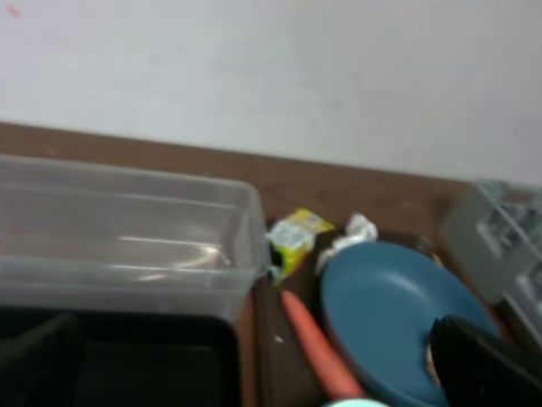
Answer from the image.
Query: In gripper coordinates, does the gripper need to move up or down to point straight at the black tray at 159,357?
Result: Go down.
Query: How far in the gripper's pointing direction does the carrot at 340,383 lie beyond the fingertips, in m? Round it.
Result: Approx. 0.16 meters.
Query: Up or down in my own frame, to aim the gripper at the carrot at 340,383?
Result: Move down.
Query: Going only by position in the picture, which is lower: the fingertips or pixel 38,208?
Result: In the picture, the fingertips appear lower than pixel 38,208.
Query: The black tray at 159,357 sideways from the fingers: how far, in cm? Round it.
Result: 9 centimeters left, more or less.
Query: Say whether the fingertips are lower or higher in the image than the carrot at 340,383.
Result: In the image, the fingertips appear higher than the carrot at 340,383.
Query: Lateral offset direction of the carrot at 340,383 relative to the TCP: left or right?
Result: Right, I think.
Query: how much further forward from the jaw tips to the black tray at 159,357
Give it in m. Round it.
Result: Still 0.17 meters.
